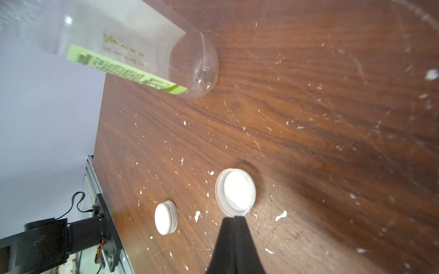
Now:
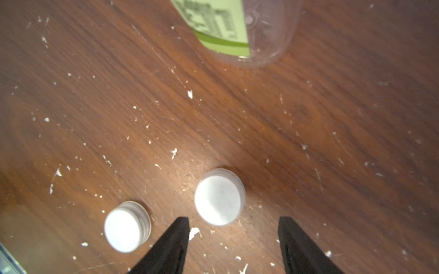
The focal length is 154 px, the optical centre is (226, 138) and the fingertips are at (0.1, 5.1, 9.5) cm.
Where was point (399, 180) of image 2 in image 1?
[317, 126]
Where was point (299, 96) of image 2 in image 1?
[233, 96]
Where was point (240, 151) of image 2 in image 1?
[211, 146]
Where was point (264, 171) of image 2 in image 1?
[225, 155]
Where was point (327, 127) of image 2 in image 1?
[254, 108]
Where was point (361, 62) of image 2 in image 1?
[261, 57]
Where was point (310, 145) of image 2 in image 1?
[247, 125]
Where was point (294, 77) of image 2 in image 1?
[228, 86]
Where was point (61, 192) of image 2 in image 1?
[142, 204]
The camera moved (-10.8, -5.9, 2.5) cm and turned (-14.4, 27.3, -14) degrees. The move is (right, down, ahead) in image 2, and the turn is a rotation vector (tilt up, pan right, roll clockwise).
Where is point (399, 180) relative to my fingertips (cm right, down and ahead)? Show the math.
Match in image 1: (317, 126)
Lens distortion: small
Without the rotation = (317, 126) rotated by (14.4, -27.3, 14) degrees = (241, 102)
Parallax in x = 241 - 399 = -158 px
Pixels from centre = 241 - 226 = 15 px
Depth = (focal length * move right - pixels from centre * move ahead) / parallax = (154 * (-10.8) - 15 * 2.5) / (-158) = (-1663.2 - 37.5) / (-158) = -1700.7 / (-158) = 10.8 cm
Right of the camera = (x - centre x) * depth / focal length = (399 - 226) * 10.8 / 154 = 12.1 cm
Down from the camera = (y - centre y) * depth / focal length = (180 - 138) * 10.8 / 154 = 2.9 cm
From the fingertips = (right, down, depth) - fingertips = (12.1, 2.9, 10.8) - (0.1, 5.1, 9.5) = (12.0, -2.2, 1.3) cm
If I closed now, would that point be between the fingertips? no
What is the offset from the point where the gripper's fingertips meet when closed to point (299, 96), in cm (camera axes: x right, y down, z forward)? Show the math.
Match in image 1: (233, 96)
Lens distortion: small
Without the rotation = (233, 96) rotated by (14.4, -27.3, 14) degrees = (170, 38)
Parallax in x = 170 - 299 = -129 px
Pixels from centre = 170 - 226 = -56 px
Depth = (focal length * move right - pixels from centre * move ahead) / parallax = (154 * (-10.8) - (-56) * 2.5) / (-129) = (-1663.2 - (-140)) / (-129) = -1523.2 / (-129) = 11.8 cm
Right of the camera ~ 5.6 cm
Down from the camera ~ -3.0 cm
From the fingertips = (right, down, depth) - fingertips = (5.6, -3.0, 11.8) - (0.1, 5.1, 9.5) = (5.5, -8.1, 2.3) cm
If I closed now, would that point be between the fingertips? no
